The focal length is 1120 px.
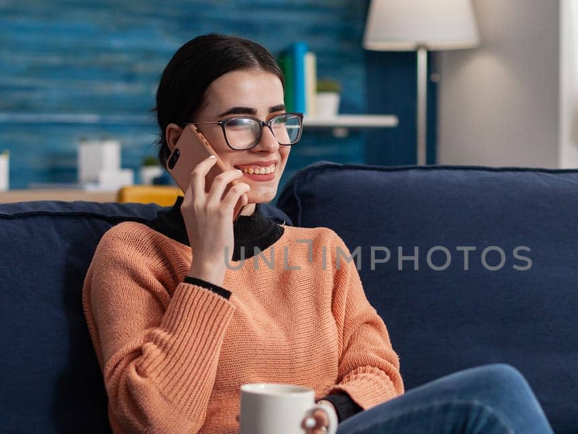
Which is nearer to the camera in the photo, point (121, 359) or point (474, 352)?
point (121, 359)

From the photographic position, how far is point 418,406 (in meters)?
1.27

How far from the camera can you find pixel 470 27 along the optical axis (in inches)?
156

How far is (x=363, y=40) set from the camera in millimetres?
4364

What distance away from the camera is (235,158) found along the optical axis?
1618 mm

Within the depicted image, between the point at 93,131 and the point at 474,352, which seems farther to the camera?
the point at 93,131

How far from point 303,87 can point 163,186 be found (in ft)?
2.94

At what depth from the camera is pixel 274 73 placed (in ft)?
5.50

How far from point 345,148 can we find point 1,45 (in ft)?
4.32

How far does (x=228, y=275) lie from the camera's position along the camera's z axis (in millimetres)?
1578

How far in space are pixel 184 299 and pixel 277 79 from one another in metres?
0.40

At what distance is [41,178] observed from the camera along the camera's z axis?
13.0 ft

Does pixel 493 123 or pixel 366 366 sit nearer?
pixel 366 366

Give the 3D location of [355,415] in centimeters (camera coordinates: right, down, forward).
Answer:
(8, 25, 140)

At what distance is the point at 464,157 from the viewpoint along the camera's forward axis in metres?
4.28

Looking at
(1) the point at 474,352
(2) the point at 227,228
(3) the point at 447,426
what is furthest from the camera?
(1) the point at 474,352

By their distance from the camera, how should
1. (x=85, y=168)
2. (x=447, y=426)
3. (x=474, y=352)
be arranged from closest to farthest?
(x=447, y=426) → (x=474, y=352) → (x=85, y=168)

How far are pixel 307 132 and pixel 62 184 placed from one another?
36.4 inches

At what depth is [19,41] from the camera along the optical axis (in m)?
3.95

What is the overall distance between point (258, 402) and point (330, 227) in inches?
27.2

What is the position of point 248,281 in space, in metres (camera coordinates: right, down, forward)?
(-0.06, 0.09, 1.61)

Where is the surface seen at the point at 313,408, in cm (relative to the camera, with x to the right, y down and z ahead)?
(3, 20, 119)

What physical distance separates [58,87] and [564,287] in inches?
100
